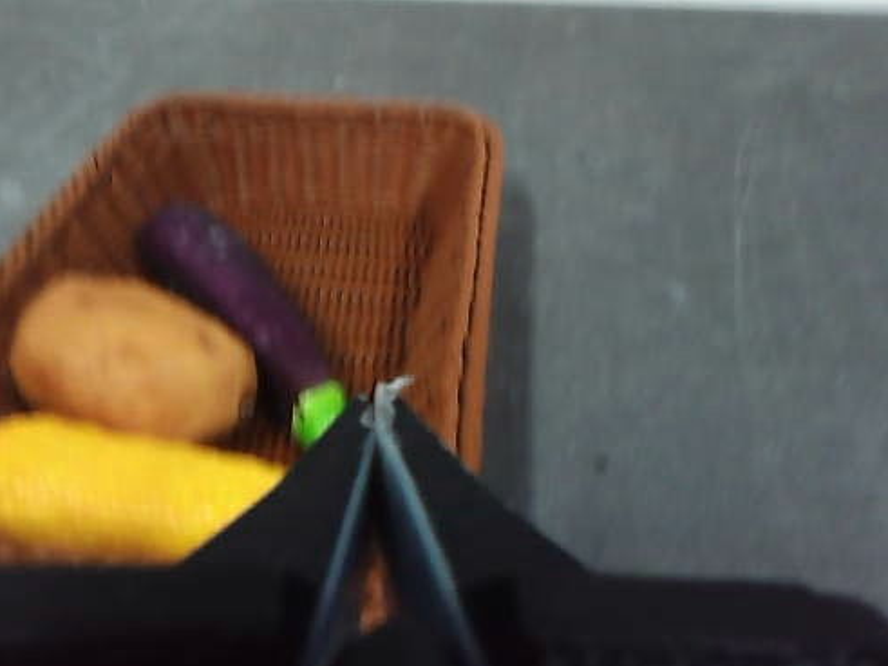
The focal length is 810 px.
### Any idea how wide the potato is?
54 mm

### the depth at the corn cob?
250 mm

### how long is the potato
87 mm

